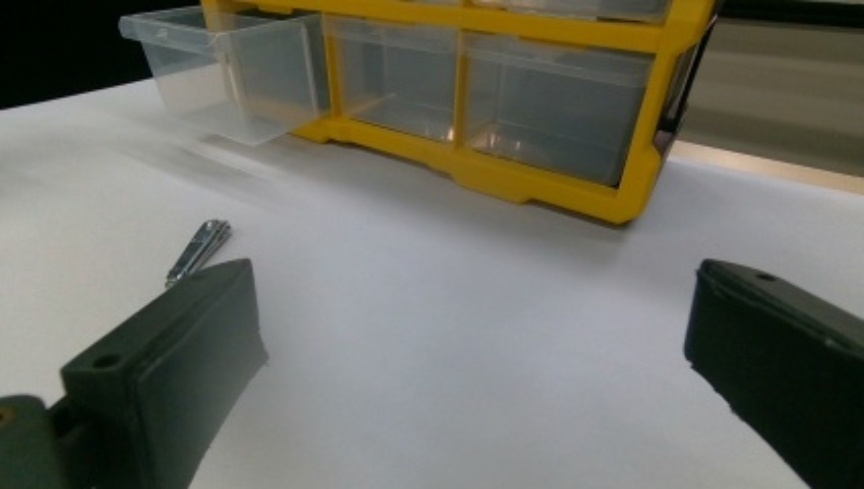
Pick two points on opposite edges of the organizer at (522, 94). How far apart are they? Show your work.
True span ~ 37.8 cm
Edges: (174, 111), (683, 111)
Apparent span = 683 - 174 = 509 px
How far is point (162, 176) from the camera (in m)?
0.335
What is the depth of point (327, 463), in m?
0.159
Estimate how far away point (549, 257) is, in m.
0.260
